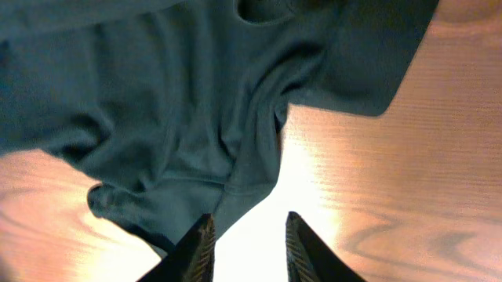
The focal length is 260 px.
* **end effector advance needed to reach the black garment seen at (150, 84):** 18 cm.
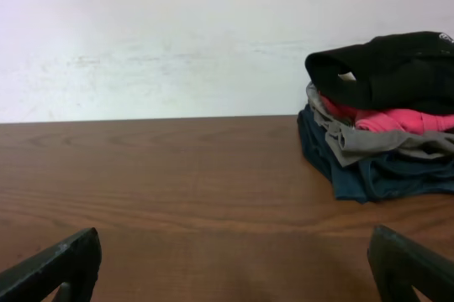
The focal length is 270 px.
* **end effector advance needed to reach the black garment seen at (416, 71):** 27 cm.
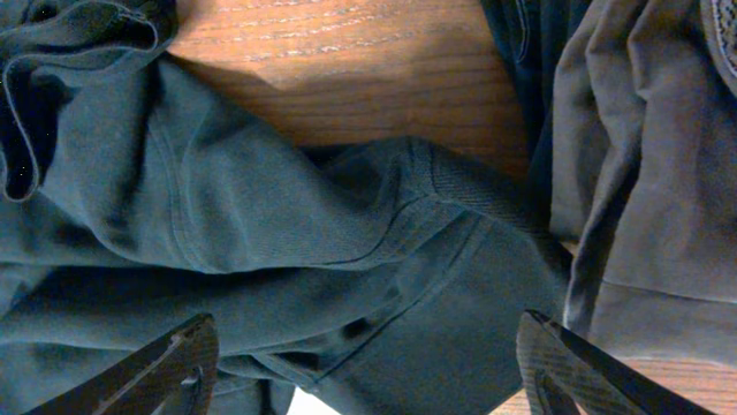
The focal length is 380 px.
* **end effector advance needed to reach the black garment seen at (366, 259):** 8 cm.
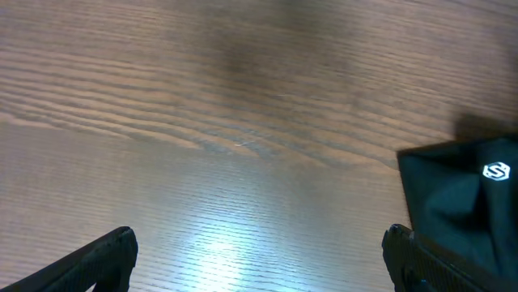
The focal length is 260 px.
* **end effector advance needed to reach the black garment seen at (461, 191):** 13 cm.
